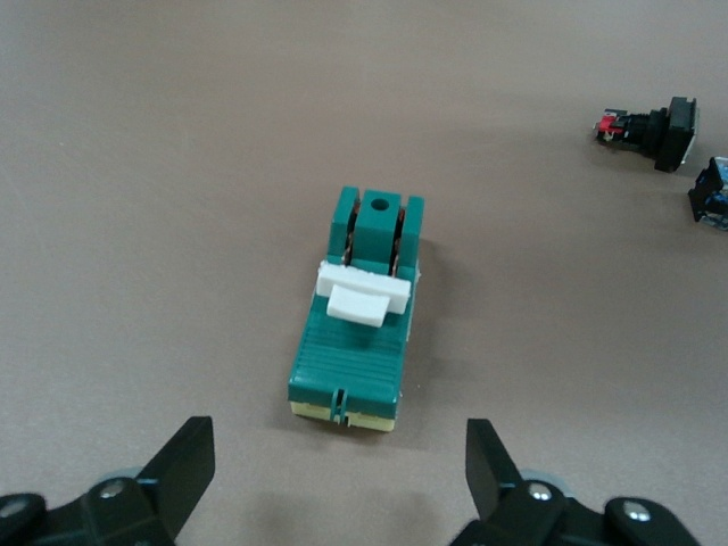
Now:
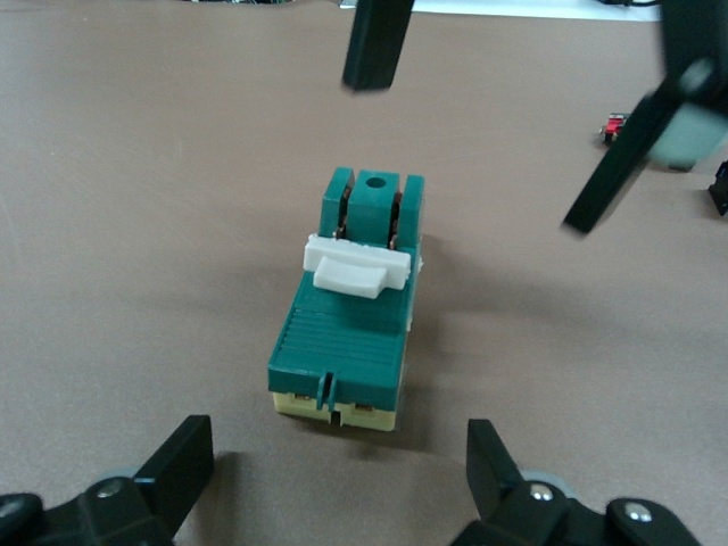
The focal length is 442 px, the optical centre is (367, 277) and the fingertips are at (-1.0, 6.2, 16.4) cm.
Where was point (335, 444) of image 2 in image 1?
[342, 442]
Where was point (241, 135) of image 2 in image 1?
[245, 124]
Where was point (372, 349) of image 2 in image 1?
[377, 368]
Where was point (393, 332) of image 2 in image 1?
[394, 351]
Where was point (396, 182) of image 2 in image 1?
[398, 204]
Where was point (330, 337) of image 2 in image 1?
[340, 355]
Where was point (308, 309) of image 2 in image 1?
[321, 329]
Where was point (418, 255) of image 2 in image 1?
[416, 271]
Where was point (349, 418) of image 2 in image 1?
[356, 421]
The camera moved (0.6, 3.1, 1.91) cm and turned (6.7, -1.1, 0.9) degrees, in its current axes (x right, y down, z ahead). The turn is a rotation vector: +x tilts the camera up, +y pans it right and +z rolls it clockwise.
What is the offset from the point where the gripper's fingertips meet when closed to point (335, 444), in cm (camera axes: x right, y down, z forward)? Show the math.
In image 1: (342, 442)
Lens distortion: small
Without the rotation = (342, 442) rotated by (-6.7, 1.1, -0.9) degrees = (353, 504)
Disparity in y = 504 - 444 = 60 px
Pixels from centre = 504 - 277 = 227 px
Depth = (focal length × move down - pixels from centre × move ahead) / disparity = (442 × 3.1 - 227 × 1.91) / 60 = (1370.2 - 433.57) / 60 = 936.63 / 60 = 15.6 cm
Right of the camera = (x - centre x) × depth / focal length = (335 - 367) × 15.6 / 442 = -1.1 cm
Down from the camera = (y - centre y) × depth / focal length = (444 - 277) × 15.6 / 442 = 5.9 cm
Offset = (right, down, depth) - fingertips = (-1.1, 5.9, 15.6) - (-1.0, 6.2, 16.4) = (-0.1, -0.3, -0.8) cm
Would closing now pinch that exact spot? yes
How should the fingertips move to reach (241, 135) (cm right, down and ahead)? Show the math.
In image 1: (245, 124)
Lens distortion: small
Without the rotation = (245, 124) rotated by (-6.7, 1.1, -0.9) degrees = (256, 182)
Disparity in y = 182 - 135 = 47 px
Pixels from centre = 182 - 277 = -95 px
Depth = (focal length × move down - pixels from centre × move ahead) / disparity = (442 × 3.1 - (-95) × 1.91) / 47 = (1370.2 - (-181.45)) / 47 = 1551.65 / 47 = 33.0 cm
Right of the camera = (x - centre x) × depth / focal length = (241 - 367) × 33.0 / 442 = -9.4 cm
Down from the camera = (y - centre y) × depth / focal length = (135 - 277) × 33.0 / 442 = -10.6 cm
Offset = (right, down, depth) - fingertips = (-9.4, -10.6, 33.0) - (-1.0, 6.2, 16.4) = (-8.4, -16.8, 16.6) cm
Would closing now pinch that exact spot? no
